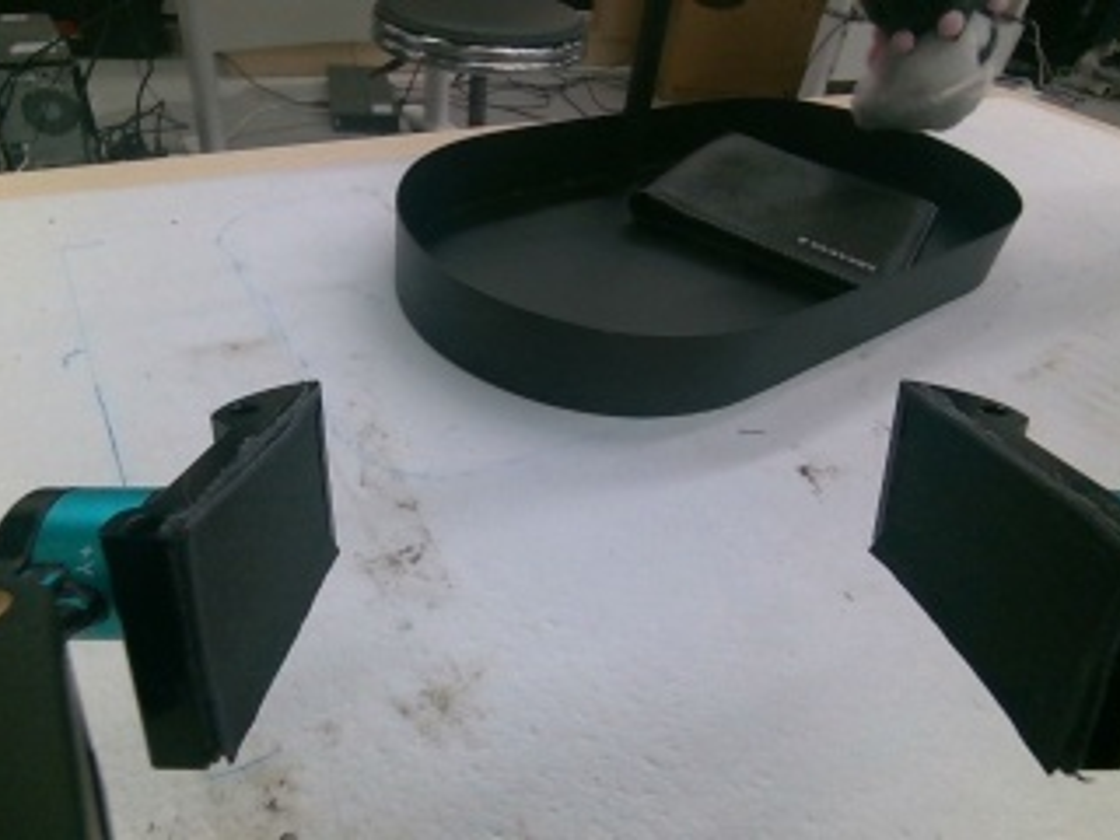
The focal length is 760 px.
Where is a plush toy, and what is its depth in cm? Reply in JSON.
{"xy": [922, 89], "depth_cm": 35.3}
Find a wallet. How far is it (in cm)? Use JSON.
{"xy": [778, 211], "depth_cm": 33.1}
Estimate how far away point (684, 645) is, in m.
0.174
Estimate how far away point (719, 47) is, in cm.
216.8
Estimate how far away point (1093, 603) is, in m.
0.071
